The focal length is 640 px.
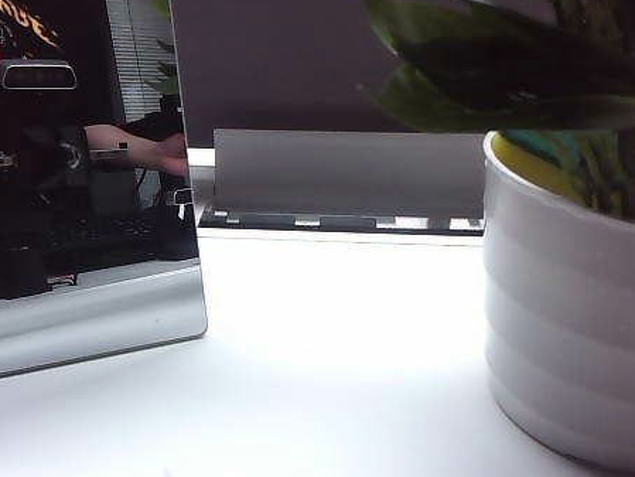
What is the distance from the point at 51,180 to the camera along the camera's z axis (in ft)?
1.092

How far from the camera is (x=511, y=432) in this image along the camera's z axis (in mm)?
329

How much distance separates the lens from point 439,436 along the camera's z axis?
32.5cm

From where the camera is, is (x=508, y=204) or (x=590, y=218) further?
(x=508, y=204)

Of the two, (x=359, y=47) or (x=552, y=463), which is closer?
(x=552, y=463)

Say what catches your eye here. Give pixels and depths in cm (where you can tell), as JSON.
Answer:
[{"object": "potted plant", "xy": [601, 346], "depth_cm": 26.9}, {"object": "mirror-like panel", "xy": [16, 176]}]

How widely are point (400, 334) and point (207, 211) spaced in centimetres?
25.3

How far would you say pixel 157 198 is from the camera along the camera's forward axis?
36.1 cm

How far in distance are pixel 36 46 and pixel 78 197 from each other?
7.7 cm

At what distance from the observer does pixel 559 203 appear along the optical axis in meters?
0.253

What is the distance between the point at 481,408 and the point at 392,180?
0.968 ft

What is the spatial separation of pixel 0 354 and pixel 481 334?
0.287m

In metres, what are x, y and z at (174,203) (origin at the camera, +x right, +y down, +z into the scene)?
(-0.082, -0.020, 0.366)

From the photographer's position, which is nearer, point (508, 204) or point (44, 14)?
point (508, 204)

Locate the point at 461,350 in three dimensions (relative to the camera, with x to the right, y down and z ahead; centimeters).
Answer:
(8.7, 6.8, 39.3)

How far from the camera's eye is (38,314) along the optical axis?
1.151 ft

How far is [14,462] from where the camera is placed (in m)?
0.299

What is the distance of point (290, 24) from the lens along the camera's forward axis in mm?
571
